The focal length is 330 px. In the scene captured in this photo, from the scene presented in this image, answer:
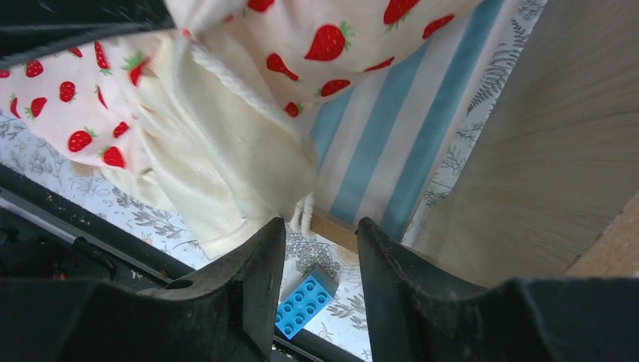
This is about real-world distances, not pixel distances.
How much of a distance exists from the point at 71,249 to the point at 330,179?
1.201ft

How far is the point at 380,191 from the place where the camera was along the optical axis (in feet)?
0.79

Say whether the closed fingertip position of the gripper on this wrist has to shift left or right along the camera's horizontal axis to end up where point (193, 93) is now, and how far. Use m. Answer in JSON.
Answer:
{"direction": "left", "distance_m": 0.041}

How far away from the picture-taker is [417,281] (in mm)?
76

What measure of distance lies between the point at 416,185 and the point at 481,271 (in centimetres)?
9.5

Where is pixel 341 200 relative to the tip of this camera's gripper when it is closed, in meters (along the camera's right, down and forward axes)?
(0.016, -0.006, 0.103)

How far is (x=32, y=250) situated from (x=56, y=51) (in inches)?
16.15

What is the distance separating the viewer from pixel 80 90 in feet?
0.77

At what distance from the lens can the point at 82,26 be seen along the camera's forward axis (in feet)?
0.32

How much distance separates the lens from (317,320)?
356mm

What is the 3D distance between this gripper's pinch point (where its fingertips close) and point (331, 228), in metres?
0.07

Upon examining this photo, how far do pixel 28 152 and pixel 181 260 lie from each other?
261mm

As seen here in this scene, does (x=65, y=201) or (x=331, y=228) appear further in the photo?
(x=65, y=201)

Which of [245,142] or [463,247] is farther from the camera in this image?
[463,247]

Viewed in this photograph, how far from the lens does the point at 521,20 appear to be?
30.6cm

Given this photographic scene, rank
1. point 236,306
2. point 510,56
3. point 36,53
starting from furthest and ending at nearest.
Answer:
point 510,56 → point 36,53 → point 236,306

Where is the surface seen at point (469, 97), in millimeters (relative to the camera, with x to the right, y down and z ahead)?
(101, -60, 224)

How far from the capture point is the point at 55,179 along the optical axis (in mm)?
418

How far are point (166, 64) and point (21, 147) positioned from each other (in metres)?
0.48

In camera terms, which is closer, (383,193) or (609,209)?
(609,209)

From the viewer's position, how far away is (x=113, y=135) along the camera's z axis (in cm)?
22.6

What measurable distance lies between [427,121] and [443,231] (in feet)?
0.27

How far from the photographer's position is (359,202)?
9.75 inches

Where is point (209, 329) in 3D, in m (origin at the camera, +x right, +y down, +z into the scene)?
(-0.019, 0.024, 0.054)

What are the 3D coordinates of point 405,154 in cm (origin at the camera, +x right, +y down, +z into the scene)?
(6.0, -2.2, 23.7)

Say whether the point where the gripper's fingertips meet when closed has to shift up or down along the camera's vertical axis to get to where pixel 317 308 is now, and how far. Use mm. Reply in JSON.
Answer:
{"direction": "down", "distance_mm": 101}

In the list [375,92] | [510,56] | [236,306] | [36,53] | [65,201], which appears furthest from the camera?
[65,201]
